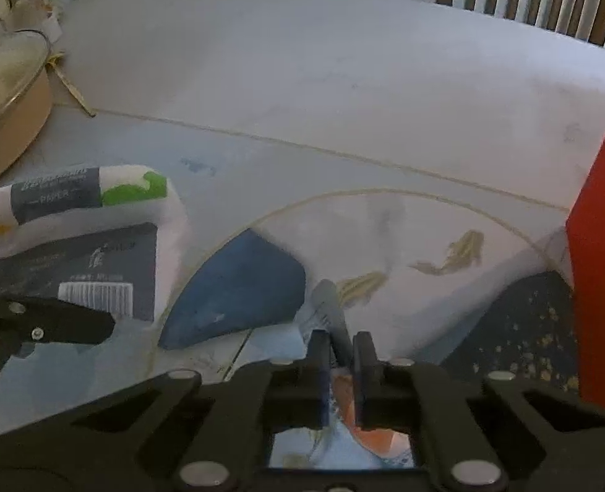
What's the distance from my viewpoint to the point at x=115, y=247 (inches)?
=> 7.3
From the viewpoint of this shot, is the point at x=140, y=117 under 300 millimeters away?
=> no
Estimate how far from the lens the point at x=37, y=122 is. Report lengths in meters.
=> 0.372
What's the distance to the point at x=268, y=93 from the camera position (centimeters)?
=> 38.8
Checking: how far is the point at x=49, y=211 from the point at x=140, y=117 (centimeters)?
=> 23.1
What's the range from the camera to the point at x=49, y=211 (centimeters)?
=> 18.1
